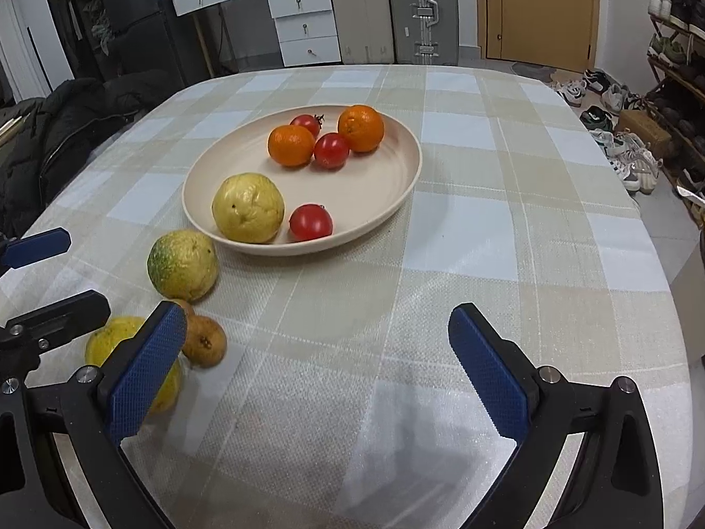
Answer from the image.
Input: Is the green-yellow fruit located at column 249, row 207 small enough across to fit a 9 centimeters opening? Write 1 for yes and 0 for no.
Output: 1
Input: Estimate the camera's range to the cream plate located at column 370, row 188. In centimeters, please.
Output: 25 centimeters.
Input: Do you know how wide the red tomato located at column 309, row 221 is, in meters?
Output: 0.03 meters.
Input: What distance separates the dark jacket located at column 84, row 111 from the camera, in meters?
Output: 0.65 meters.
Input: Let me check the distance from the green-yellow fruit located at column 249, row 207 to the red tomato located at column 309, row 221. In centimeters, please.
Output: 4 centimeters.
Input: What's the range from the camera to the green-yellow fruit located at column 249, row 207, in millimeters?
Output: 188 millimeters.
